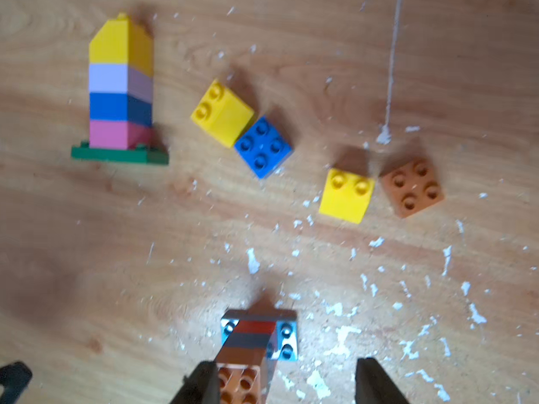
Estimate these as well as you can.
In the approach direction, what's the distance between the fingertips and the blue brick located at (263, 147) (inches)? 5.8 in more.
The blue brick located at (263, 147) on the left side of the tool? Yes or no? yes
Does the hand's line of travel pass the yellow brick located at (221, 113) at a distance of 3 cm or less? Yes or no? no
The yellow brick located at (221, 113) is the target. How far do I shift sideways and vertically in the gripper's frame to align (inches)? Go 1.9 in to the left and 2.1 in up.
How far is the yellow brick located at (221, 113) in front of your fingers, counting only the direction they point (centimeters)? Approx. 15.3 cm.
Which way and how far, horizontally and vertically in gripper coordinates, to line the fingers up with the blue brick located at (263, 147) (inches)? The sideways and vertical offset from the gripper's axis to the blue brick located at (263, 147) is 0.7 in to the left and 1.2 in up.
